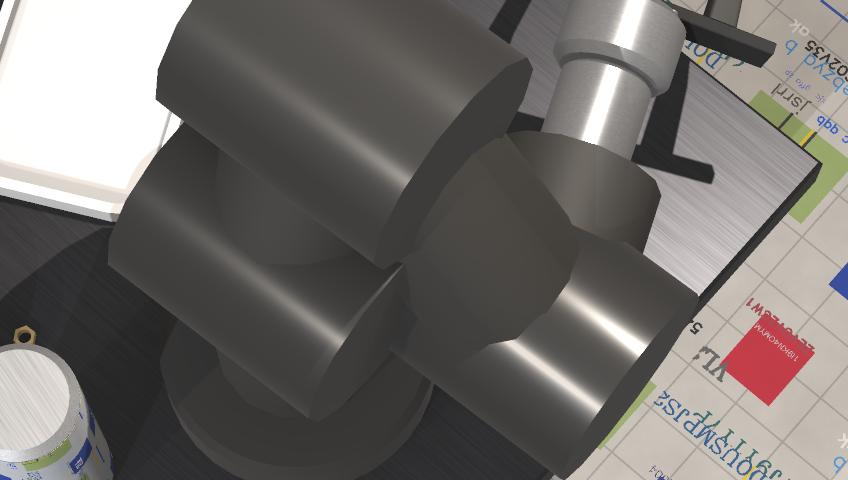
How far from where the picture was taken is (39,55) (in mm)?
1284

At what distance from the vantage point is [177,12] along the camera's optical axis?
4.239 feet

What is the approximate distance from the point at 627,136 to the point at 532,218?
0.101 metres

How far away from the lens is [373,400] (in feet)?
3.916

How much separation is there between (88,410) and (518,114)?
284 millimetres

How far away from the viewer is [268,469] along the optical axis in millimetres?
1185

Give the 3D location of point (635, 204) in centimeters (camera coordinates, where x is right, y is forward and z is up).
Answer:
(9.2, 110.2, 1.5)

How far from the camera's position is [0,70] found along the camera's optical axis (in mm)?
1282

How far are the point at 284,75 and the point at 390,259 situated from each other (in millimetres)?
91

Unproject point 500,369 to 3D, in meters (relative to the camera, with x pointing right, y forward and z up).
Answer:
(0.032, 1.068, -0.054)

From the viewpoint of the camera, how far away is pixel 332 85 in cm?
94.8

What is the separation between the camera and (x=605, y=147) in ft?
3.659

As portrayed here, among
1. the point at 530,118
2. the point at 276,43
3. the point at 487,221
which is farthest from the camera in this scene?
the point at 530,118

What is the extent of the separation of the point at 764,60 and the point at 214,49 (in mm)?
309

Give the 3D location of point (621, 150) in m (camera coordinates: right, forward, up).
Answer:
(0.087, 1.121, 0.039)

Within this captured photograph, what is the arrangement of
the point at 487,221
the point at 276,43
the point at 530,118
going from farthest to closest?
the point at 530,118
the point at 487,221
the point at 276,43

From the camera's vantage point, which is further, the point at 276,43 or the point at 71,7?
the point at 71,7

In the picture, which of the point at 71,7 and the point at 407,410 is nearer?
the point at 407,410

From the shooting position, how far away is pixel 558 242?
1.058 metres

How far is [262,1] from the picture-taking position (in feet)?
3.136

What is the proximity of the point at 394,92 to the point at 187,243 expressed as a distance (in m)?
0.138

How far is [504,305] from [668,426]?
2.754 feet

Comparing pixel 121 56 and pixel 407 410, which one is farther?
pixel 121 56
